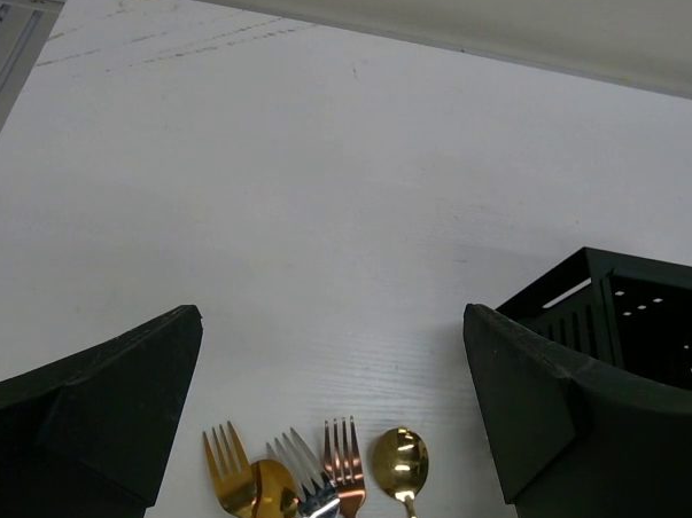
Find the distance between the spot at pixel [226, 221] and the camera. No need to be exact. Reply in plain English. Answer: The distance between the lens and the spot at pixel [226, 221] is 37 cm.
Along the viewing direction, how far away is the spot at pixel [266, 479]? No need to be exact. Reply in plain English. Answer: The distance between the lens and the spot at pixel [266, 479] is 28 cm.
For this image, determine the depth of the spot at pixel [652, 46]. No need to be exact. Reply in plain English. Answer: From where the picture was taken, the spot at pixel [652, 46] is about 54 cm away.
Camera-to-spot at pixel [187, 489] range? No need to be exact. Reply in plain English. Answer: The picture puts the spot at pixel [187, 489] at a depth of 28 cm.
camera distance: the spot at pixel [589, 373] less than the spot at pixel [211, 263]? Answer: Yes.
